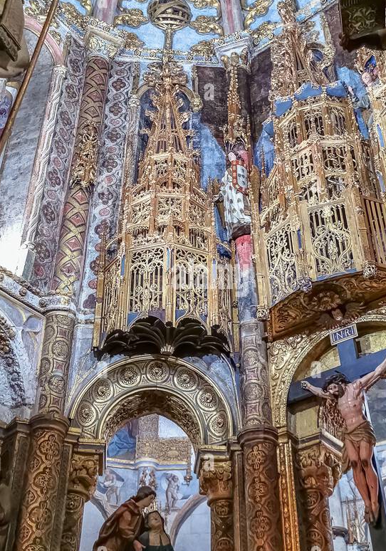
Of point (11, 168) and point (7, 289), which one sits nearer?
point (7, 289)

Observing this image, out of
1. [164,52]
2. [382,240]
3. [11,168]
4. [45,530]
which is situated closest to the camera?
[45,530]

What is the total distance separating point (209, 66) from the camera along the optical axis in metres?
16.8

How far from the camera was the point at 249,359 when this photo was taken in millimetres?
11274

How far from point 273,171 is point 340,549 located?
359 inches

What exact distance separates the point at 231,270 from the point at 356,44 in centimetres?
633

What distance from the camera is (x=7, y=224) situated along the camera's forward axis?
12907 mm

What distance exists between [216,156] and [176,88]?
2208 millimetres

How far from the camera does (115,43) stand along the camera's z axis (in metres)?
16.4

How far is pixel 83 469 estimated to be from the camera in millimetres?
10039

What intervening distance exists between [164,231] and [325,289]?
335cm

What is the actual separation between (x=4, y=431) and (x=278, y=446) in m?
4.27

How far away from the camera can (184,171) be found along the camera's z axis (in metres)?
13.7

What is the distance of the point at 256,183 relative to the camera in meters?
13.3

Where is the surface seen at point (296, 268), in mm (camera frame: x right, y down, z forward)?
(1783, -122, 11238)

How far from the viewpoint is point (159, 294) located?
11.5 m

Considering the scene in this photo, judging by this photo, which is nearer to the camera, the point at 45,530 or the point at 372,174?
the point at 45,530

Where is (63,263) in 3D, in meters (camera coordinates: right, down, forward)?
(-2.39, -0.22, 12.22)

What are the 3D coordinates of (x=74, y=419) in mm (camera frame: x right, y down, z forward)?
(-1895, 2312, 10427)

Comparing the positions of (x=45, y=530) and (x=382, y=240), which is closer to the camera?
(x=45, y=530)

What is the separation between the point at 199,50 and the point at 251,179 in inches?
215

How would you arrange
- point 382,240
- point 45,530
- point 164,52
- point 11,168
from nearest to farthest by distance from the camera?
point 45,530 → point 382,240 → point 11,168 → point 164,52

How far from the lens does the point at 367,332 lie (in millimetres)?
10929
